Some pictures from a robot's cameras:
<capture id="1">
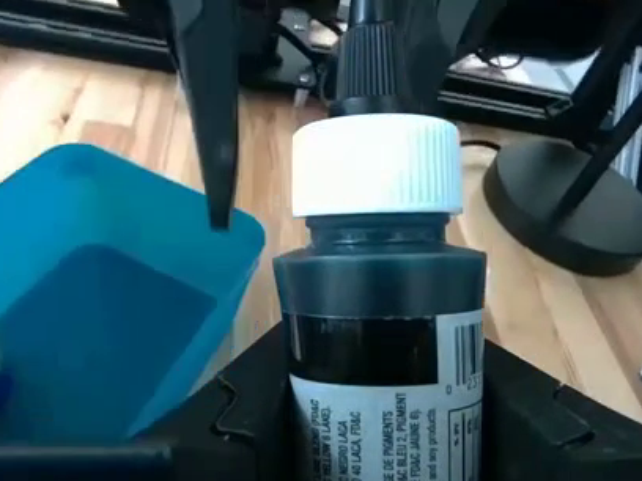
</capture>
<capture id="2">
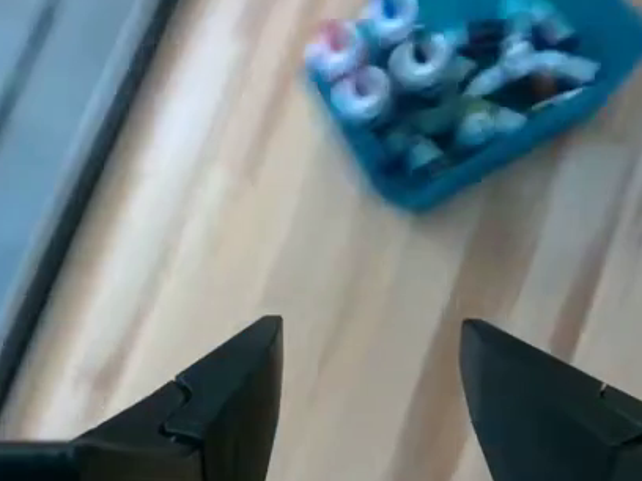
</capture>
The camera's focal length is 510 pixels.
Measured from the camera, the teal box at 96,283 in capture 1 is 0.295 meters away.
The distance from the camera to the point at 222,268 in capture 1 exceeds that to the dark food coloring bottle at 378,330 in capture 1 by 0.221 meters.
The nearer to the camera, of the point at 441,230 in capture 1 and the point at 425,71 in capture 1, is the point at 441,230 in capture 1.
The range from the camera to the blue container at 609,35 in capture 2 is 0.307 meters.
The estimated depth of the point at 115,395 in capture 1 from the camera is 0.253 meters.
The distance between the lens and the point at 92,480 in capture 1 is 0.034 meters.
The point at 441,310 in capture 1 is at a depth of 0.070 meters.
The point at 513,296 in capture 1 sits 0.369 meters from the camera.
